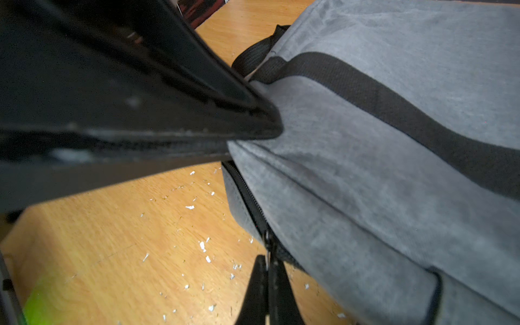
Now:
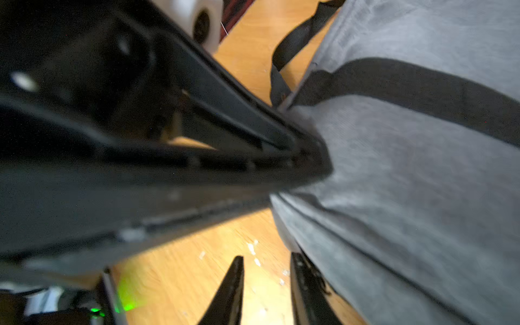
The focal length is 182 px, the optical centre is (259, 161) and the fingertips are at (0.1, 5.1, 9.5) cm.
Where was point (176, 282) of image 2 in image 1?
[110, 290]
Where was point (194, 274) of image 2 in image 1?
[134, 279]
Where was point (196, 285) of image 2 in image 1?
[136, 290]
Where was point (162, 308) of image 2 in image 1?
[88, 321]
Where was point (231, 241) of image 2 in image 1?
[181, 241]
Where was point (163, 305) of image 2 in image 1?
[91, 318]
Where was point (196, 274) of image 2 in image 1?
[137, 278]
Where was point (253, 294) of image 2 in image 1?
[201, 292]
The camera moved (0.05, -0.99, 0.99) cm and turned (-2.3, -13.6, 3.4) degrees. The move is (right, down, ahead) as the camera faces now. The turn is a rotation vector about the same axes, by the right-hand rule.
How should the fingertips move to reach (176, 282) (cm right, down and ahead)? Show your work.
Match in image 1: (110, 290)
Lens distortion: small
Corrected for the turn = (110, 290) rotated by (2.3, 13.6, -3.4) degrees = (180, 269)
Shift in y = 269 - 282 = -13 px
Pixels from centre = 269 - 161 = 108 px
Depth = (focal length × move down - pixels from centre × move ahead) / shift = (182 × (-0.99) - 108 × 0.99) / (-13) = (-180.18 - 106.92) / (-13) = -287.1 / (-13) = 22.1 cm
Right of the camera ≈ -10.2 cm
Down from the camera ≈ 13.7 cm
From the fingertips = (right, down, depth) - fingertips = (-10.2, 13.7, 22.1) - (0.1, 5.1, 9.5) = (-10.3, 8.6, 12.6) cm
Between the fingers? no
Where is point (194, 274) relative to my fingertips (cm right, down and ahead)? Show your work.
Match in image 1: (134, 279)
Lens distortion: small
Corrected for the turn = (134, 279) rotated by (2.3, 13.6, -3.4) degrees = (197, 261)
Shift in y = 261 - 274 = -13 px
Pixels from centre = 261 - 161 = 100 px
Depth = (focal length × move down - pixels from centre × move ahead) / shift = (182 × (-0.99) - 100 × 0.99) / (-13) = (-180.18 - 99) / (-13) = -279.18 / (-13) = 21.5 cm
Right of the camera ≈ -7.8 cm
Down from the camera ≈ 12.4 cm
From the fingertips = (right, down, depth) - fingertips = (-7.8, 12.4, 21.5) - (0.1, 5.1, 9.5) = (-7.9, 7.3, 12.0) cm
Between the fingers? no
